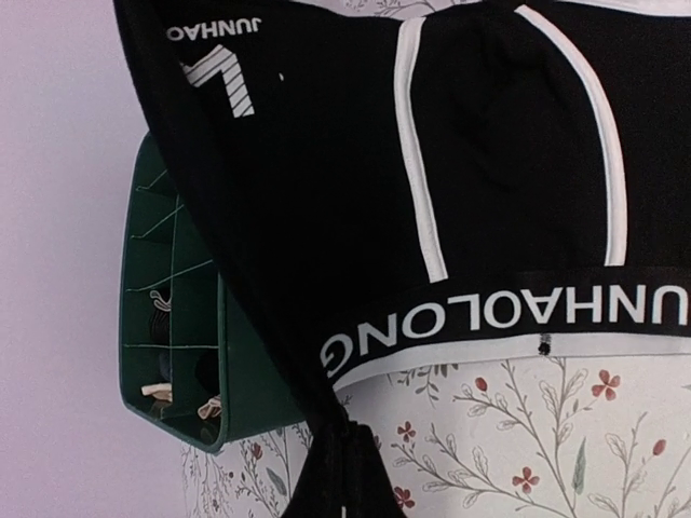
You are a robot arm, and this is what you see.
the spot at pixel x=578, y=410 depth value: 0.14 m
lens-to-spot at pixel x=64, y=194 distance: 0.34 m
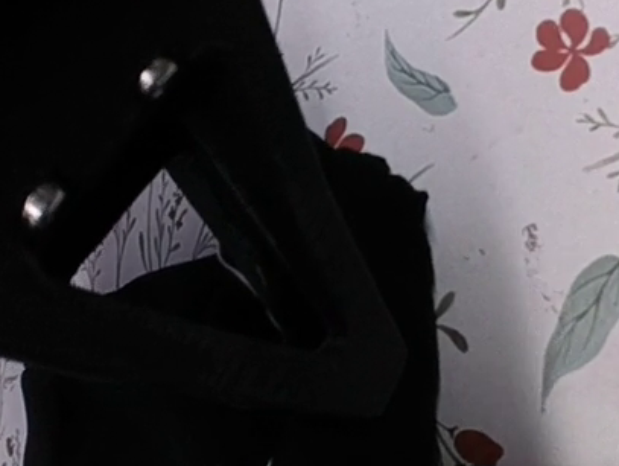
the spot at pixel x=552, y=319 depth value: 0.09 m
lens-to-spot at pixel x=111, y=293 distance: 0.18 m
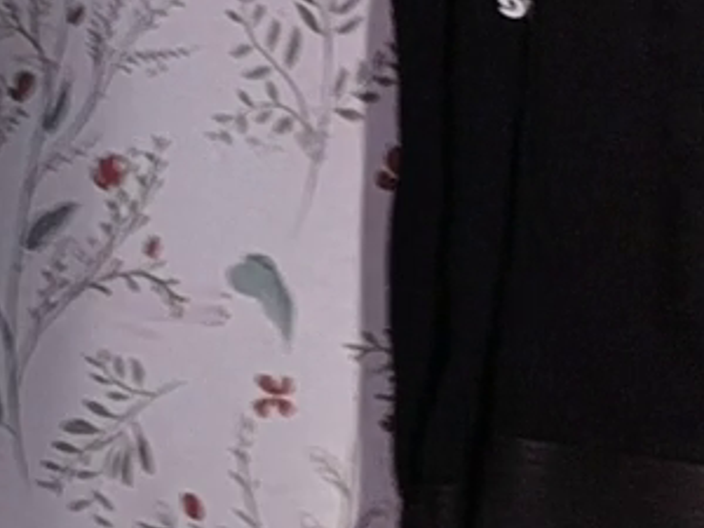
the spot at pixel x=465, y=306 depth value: 0.18 m
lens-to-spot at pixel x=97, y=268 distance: 0.23 m
